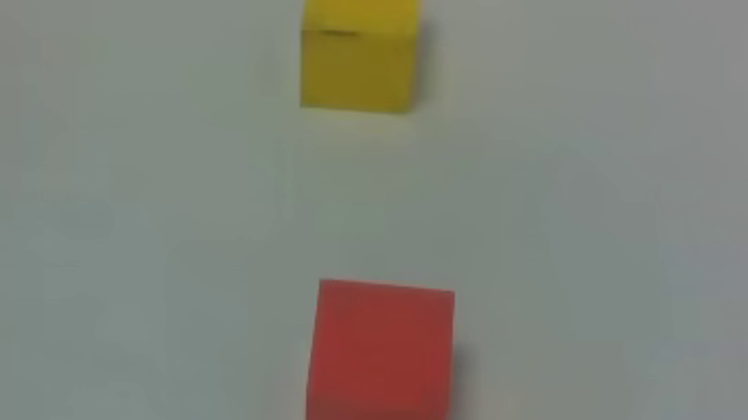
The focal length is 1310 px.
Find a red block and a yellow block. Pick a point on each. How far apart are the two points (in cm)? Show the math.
Red block: pixel (378, 373), depth ≈ 37.1 cm
Yellow block: pixel (361, 31), depth ≈ 45.1 cm
Gap in the image plane ≈ 11.4 cm
Depth gap = 45.1 - 37.1 = 8.0 cm
Straight-line distance = √(gap in the image plane² + depth gap²) = √(11.4² + 8.0²) = 13.9 cm
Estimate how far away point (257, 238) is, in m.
0.449
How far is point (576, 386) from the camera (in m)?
0.411
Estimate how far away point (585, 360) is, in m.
0.417
